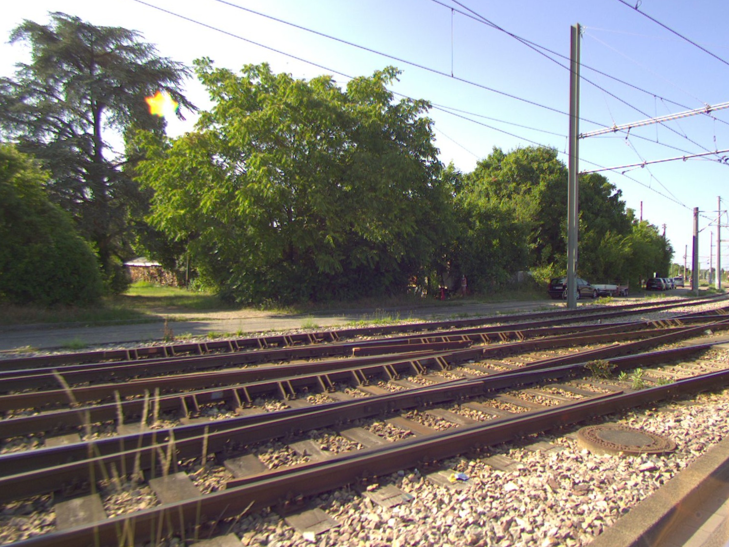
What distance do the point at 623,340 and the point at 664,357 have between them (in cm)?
235

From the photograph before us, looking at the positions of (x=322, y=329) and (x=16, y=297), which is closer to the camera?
(x=322, y=329)

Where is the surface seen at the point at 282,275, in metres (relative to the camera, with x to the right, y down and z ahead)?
(-3.33, 0.07, 19.88)

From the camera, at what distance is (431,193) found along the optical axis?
20679 millimetres

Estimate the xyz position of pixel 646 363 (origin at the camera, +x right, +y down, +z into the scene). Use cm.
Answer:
(504, 155, 848)

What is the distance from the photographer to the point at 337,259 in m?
19.0

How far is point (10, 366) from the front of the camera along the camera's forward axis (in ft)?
24.5

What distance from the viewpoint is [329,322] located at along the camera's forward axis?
14.8m

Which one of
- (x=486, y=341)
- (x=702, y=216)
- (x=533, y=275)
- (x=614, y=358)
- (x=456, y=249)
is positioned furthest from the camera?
(x=702, y=216)

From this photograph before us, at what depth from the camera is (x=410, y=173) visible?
60.9ft

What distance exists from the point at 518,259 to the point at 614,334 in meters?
21.1

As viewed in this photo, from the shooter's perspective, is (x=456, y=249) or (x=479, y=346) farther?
(x=456, y=249)

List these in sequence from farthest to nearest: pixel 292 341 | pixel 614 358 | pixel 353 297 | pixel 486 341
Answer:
pixel 353 297 > pixel 486 341 > pixel 292 341 > pixel 614 358

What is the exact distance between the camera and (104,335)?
37.6ft

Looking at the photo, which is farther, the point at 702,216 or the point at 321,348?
the point at 702,216

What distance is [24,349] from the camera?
8859 millimetres

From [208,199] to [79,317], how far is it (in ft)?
17.8

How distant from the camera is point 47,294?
1487 cm

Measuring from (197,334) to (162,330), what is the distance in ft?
4.55

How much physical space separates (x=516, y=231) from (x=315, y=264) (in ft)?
57.0

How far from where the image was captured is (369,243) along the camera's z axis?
68.7 feet

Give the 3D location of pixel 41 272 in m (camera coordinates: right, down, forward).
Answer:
(-9.16, -0.04, 14.03)

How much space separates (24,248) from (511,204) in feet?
107
